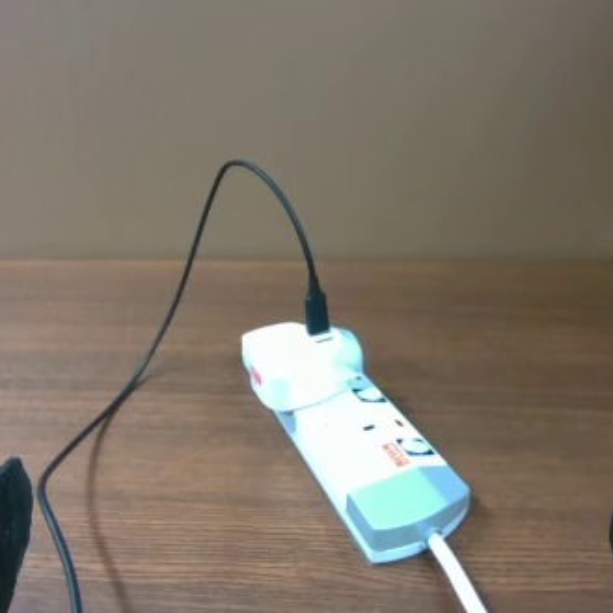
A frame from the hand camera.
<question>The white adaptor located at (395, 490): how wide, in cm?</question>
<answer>6.4</answer>
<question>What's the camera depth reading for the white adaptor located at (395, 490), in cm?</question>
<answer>31.5</answer>
